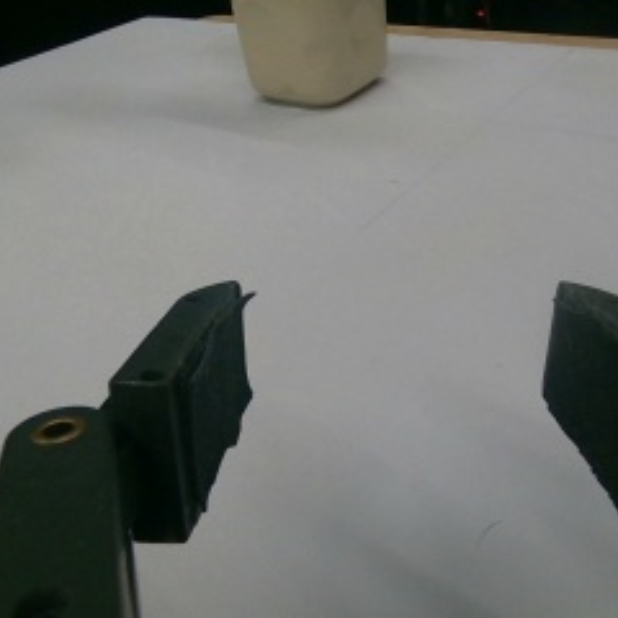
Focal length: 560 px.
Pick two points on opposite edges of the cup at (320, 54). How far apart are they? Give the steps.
Physical span ≈ 9.5 cm
Endpoints: (243, 54), (384, 54)
Apparent span = 384 − 243 = 141 px
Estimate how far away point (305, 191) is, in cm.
28.4
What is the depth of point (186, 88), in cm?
43.4
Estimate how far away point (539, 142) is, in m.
0.297
